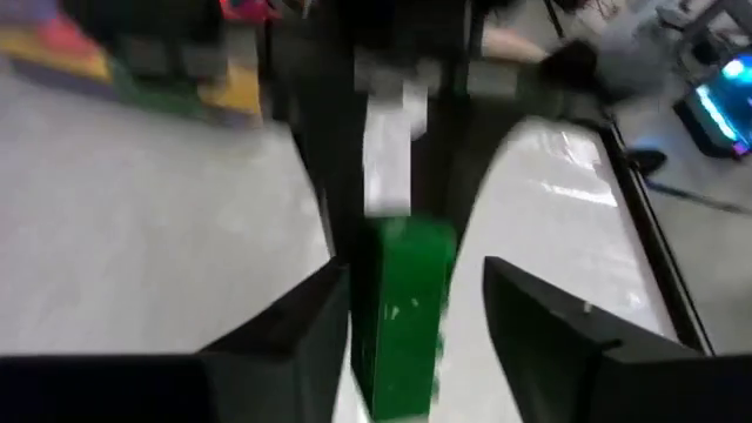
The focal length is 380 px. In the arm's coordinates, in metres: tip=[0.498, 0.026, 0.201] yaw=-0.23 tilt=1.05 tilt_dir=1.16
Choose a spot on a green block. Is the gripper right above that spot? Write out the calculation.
Green block: pixel (405, 310)
Spot straight below the gripper: (411, 279)
Gap right in the picture ≈ 0.002 m
Gap up in the picture ≈ -0.006 m
Picture right, in the arm's axes = (cos(yaw), sin(yaw)) = (cos(-0.23), sin(-0.23)) = (0.974, -0.228)
Picture up, in the arm's axes = (-sin(yaw), cos(yaw)) = (0.228, 0.974)
Move = gap right × picture right + gap up × picture up = 0.002 × (0.974, -0.228) + (-0.006) × (0.228, 0.974) = (0.001, -0.006) m
Target = tip + move = (0.498, 0.026) + (0.001, -0.006) = (0.499, 0.020) m
Distance to move = √(0.001² + (-0.006)²) = 0.006 m
Lined up (within 0.02 m)? 0.006 < 0.02, so yes
